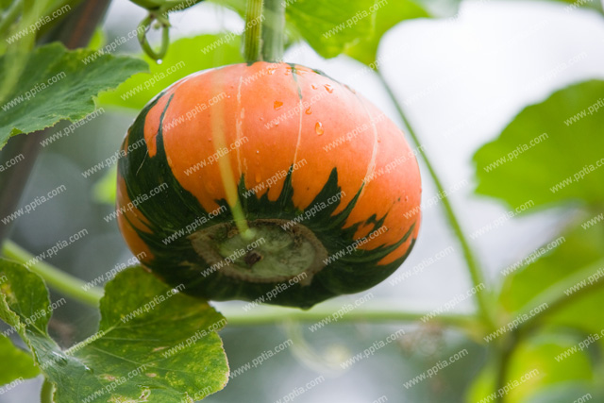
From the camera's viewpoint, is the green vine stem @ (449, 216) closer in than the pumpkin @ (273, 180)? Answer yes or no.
No.
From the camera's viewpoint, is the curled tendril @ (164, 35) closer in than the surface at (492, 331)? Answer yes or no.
Yes.
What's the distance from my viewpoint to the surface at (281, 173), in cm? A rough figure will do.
About 44 centimetres.
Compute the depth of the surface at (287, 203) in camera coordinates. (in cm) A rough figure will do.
About 45 centimetres.
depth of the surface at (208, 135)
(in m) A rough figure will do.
About 0.44 metres.
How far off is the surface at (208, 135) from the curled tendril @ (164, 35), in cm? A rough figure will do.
About 8 centimetres.
